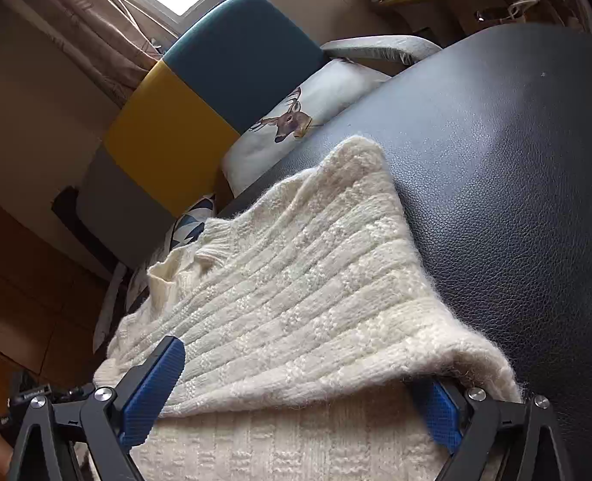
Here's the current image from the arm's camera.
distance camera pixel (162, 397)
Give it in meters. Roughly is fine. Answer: It's roughly 0.08 m from the lens.
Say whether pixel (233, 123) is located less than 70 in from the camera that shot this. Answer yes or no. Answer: Yes
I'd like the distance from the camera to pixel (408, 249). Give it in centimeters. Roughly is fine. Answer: The depth is 11 cm.
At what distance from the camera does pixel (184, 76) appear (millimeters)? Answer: The depth is 666 mm.
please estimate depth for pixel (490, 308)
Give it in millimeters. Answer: I'd estimate 90 mm.
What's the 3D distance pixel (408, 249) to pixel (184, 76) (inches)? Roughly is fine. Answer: It's about 34 in.
